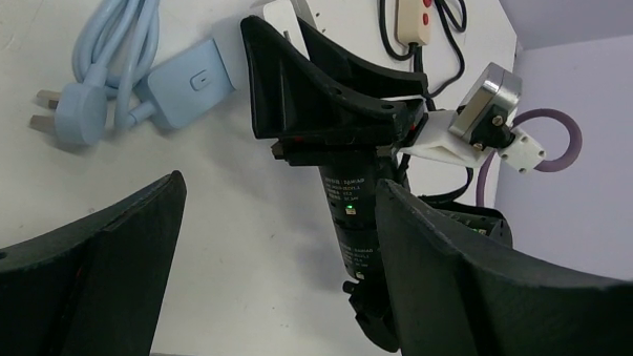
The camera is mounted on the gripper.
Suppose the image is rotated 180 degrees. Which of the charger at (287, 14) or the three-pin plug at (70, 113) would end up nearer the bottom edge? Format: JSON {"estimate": "the charger"}
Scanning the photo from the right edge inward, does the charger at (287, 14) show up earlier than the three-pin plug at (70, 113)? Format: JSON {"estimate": "yes"}
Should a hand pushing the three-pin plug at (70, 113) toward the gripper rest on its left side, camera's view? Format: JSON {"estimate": "yes"}
